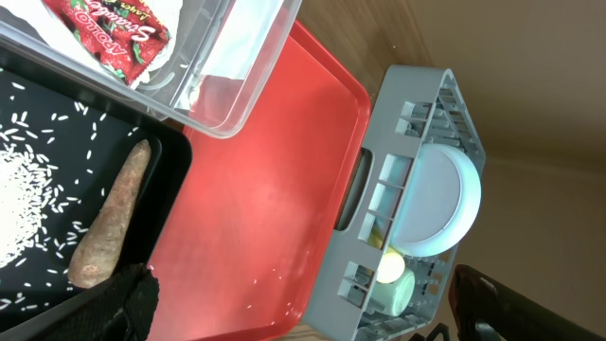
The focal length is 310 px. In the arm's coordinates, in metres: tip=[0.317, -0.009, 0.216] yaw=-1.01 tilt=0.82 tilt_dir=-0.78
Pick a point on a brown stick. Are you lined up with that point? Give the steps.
Brown stick: pixel (96, 256)
Spot straight below the gripper: (98, 155)
Error right in the picture ≈ -0.019 m
Error up in the picture ≈ -0.073 m
Picture right, in the arm's axes = (cos(yaw), sin(yaw)) = (cos(-1.01), sin(-1.01)) = (0.532, -0.847)
Picture up, in the arm's axes = (-sin(yaw), cos(yaw)) = (0.847, 0.532)
Move = error right × picture right + error up × picture up = -0.019 × (0.532, -0.847) + (-0.073) × (0.847, 0.532) = (-0.072, -0.023) m
Goal = tip + move = (0.317, -0.009) + (-0.072, -0.023) = (0.245, -0.032) m
Distance to move = √((-0.072)² + (-0.023)²) = 0.076 m
Lined up (within 0.02 m)? 0.076 ≥ 0.02, so no
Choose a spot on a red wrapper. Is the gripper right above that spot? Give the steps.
Red wrapper: pixel (120, 33)
Spot straight below the gripper: (98, 155)
Error right in the picture ≈ 0.021 m
Error up in the picture ≈ 0.091 m
Picture right, in the arm's axes = (cos(yaw), sin(yaw)) = (cos(-1.01), sin(-1.01)) = (0.532, -0.847)
Picture up, in the arm's axes = (-sin(yaw), cos(yaw)) = (0.847, 0.532)
Move = error right × picture right + error up × picture up = 0.021 × (0.532, -0.847) + 0.091 × (0.847, 0.532) = (0.088, 0.031) m
Goal = tip + move = (0.317, -0.009) + (0.088, 0.031) = (0.405, 0.022) m
Distance to move = √(0.088² + 0.031²) = 0.093 m
Lined up (within 0.02 m)? 0.093 ≥ 0.02, so no
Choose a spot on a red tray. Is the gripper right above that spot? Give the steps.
Red tray: pixel (237, 260)
Spot straight below the gripper: (98, 155)
Error right in the picture ≈ 0.128 m
Error up in the picture ≈ -0.157 m
Picture right, in the arm's axes = (cos(yaw), sin(yaw)) = (cos(-1.01), sin(-1.01)) = (0.532, -0.847)
Picture up, in the arm's axes = (-sin(yaw), cos(yaw)) = (0.847, 0.532)
Move = error right × picture right + error up × picture up = 0.128 × (0.532, -0.847) + (-0.157) × (0.847, 0.532) = (-0.065, -0.192) m
Goal = tip + move = (0.317, -0.009) + (-0.065, -0.192) = (0.252, -0.201) m
Distance to move = √((-0.065)² + (-0.192)²) = 0.203 m
Lined up (within 0.02 m)? 0.203 ≥ 0.02, so no
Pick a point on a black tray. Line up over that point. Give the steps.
Black tray: pixel (41, 77)
Spot straight below the gripper: (98, 155)
Error right in the picture ≈ -0.026 m
Error up in the picture ≈ 0.060 m
Picture right, in the arm's axes = (cos(yaw), sin(yaw)) = (cos(-1.01), sin(-1.01)) = (0.532, -0.847)
Picture up, in the arm's axes = (-sin(yaw), cos(yaw)) = (0.847, 0.532)
Move = error right × picture right + error up × picture up = -0.026 × (0.532, -0.847) + 0.060 × (0.847, 0.532) = (0.037, 0.054) m
Goal = tip + move = (0.317, -0.009) + (0.037, 0.054) = (0.354, 0.045) m
Distance to move = √(0.037² + 0.054²) = 0.065 m
Already lined up (within 0.02 m)? 0.065 ≥ 0.02, so no
